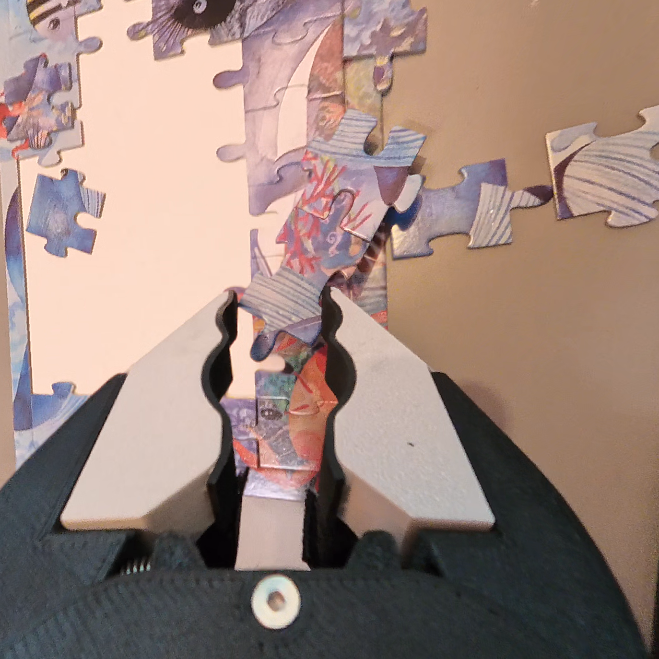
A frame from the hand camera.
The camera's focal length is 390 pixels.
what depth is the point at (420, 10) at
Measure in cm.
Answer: 17.0
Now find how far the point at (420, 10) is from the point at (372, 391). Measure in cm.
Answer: 17.1
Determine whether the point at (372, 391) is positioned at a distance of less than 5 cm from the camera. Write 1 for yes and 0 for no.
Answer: 0
